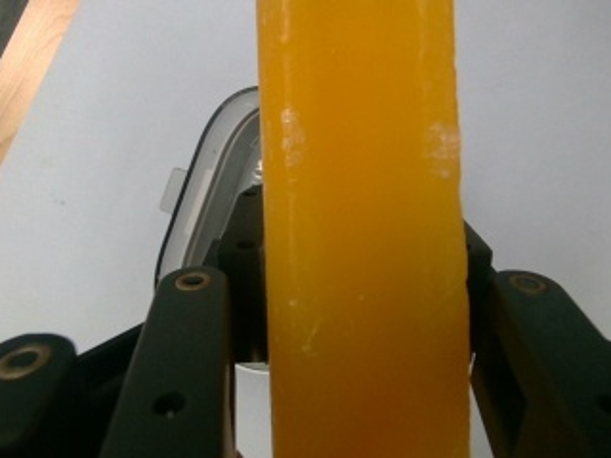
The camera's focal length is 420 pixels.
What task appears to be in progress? The gripper appears to be holding a long object above a container, possibly to place it inside.
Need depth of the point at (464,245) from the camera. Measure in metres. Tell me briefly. The camera is 0.076 m from the point at (464,245).
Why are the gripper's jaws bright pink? They are not pink; they are black.
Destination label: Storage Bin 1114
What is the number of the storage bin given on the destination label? The destination label gives storage bin number 1114.
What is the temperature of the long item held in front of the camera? The temperature of the item cannot be determined from the photo.
